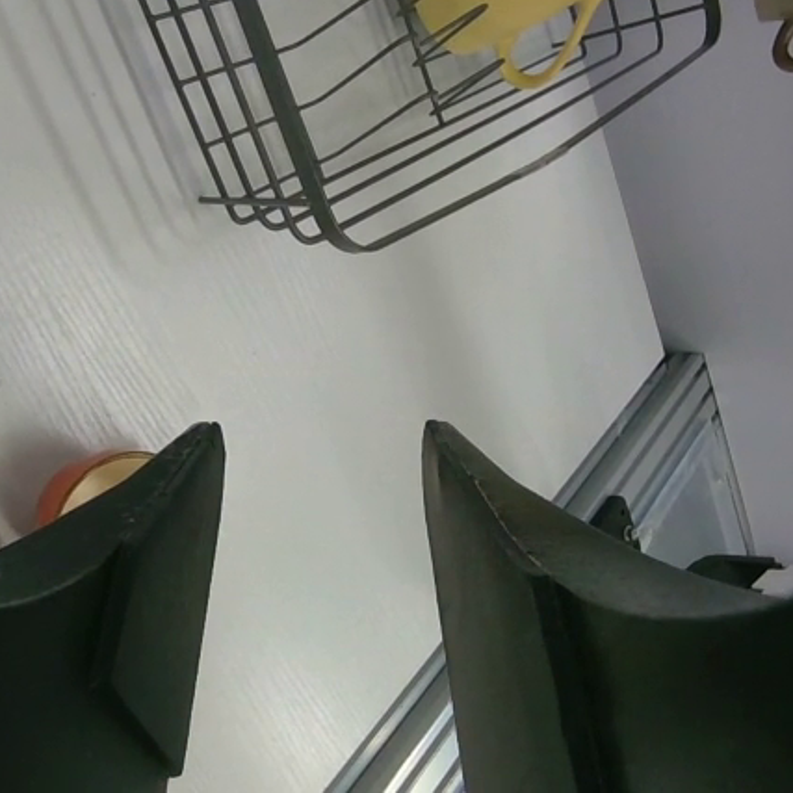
what's the side-to-side gap from the fingers to the rack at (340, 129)
No need to be exact.
Answer: right by 0.01 m
What's the depth to the rack?
(A) 0.43 m (B) 0.21 m (C) 0.10 m
Answer: A
